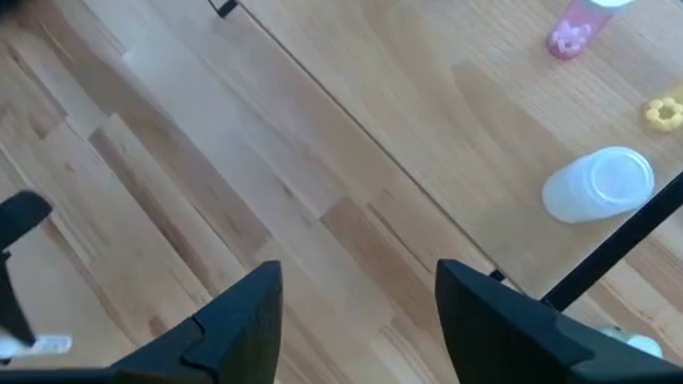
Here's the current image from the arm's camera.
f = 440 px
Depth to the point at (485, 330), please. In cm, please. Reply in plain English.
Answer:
Along the camera's viewing axis, the point at (485, 330) is 8.1 centimeters out.
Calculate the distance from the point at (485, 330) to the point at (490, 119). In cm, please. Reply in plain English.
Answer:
Straight-line distance, the point at (485, 330) to the point at (490, 119): 22.7 centimeters.
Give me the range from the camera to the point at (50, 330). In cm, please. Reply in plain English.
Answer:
The point at (50, 330) is at a depth of 44.9 centimeters.
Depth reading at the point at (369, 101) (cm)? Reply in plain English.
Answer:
The distance between the lens and the point at (369, 101) is 29.6 centimeters.
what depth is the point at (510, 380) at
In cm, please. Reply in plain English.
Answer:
In this image, the depth of the point at (510, 380) is roughly 7.2 centimeters.
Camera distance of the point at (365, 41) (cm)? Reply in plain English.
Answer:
In camera coordinates, the point at (365, 41) has a depth of 30.4 centimeters.
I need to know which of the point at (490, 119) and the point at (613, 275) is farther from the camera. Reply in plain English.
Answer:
In this photo, of the point at (490, 119) and the point at (613, 275), the more distant one is the point at (613, 275).
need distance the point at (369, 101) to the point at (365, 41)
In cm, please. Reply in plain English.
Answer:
The distance from the point at (369, 101) to the point at (365, 41) is 4.4 centimeters.
